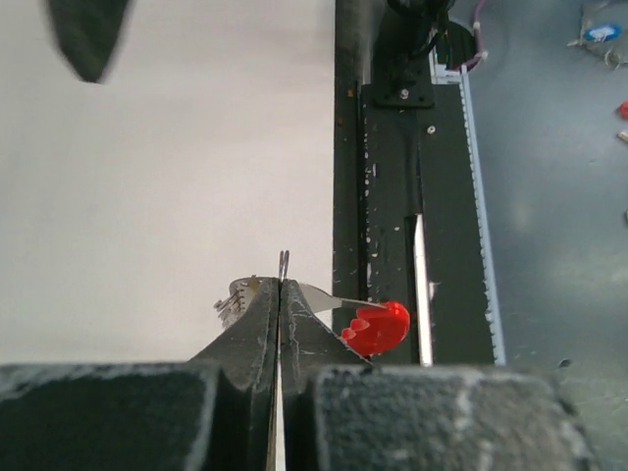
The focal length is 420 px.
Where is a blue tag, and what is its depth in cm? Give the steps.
Pixel: (601, 33)
Edge pixels: (584, 32), (620, 32)
Apparent size = 620 - 584 = 36 px
True size ~ 4.6 cm
Depth = focal length * true size / apparent size = 420 * 4.6 / 36 = 53.7 cm
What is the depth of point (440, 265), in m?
0.425
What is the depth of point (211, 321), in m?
0.406
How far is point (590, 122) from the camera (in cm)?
49.1
